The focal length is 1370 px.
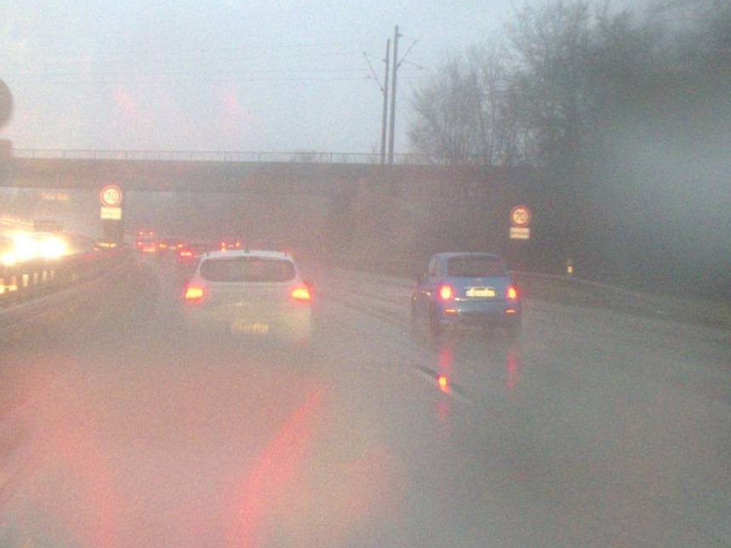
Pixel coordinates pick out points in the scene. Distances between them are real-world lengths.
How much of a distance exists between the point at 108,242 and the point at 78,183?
2328mm

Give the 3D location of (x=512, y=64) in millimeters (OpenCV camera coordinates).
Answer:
(5380, -7343, 50497)

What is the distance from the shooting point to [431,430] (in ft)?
77.8

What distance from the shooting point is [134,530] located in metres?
7.39

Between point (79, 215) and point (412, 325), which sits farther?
point (79, 215)

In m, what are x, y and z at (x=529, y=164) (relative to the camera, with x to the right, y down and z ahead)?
(6.01, -3.84, 50.70)

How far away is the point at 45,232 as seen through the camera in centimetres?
4913

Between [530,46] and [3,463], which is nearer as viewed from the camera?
[3,463]

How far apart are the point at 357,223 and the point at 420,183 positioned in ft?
115

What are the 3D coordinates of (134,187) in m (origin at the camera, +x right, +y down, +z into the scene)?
(-8.49, -3.04, 49.83)

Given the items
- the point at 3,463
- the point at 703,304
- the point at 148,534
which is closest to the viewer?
the point at 148,534

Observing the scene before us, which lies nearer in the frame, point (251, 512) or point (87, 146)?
point (251, 512)

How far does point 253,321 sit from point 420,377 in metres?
7.92

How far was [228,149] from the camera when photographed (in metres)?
50.2

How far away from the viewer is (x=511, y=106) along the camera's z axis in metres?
50.6

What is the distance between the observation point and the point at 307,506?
1625 centimetres

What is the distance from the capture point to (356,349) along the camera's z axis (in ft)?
53.7

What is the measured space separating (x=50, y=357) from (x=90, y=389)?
33.1m

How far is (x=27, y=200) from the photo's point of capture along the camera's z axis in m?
49.0

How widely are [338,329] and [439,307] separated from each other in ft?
24.8

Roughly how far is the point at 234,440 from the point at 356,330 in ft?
6.28

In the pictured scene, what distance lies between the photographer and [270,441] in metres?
16.2

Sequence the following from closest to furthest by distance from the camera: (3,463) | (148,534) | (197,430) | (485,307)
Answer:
(148,534), (3,463), (197,430), (485,307)
